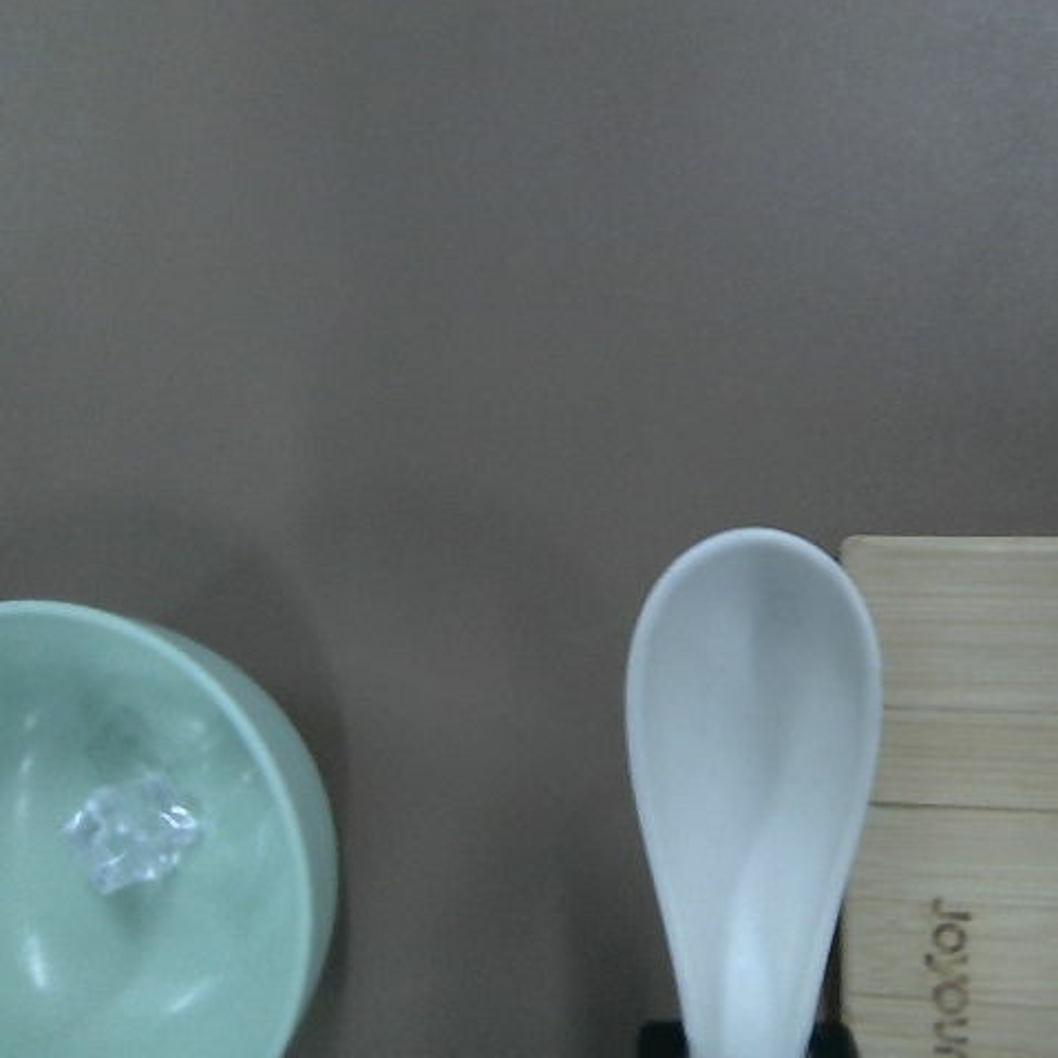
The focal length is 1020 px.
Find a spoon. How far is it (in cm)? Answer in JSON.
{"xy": [754, 654], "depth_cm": 17.7}
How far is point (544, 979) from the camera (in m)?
0.266
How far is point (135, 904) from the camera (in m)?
0.275
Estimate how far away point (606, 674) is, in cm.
26.8
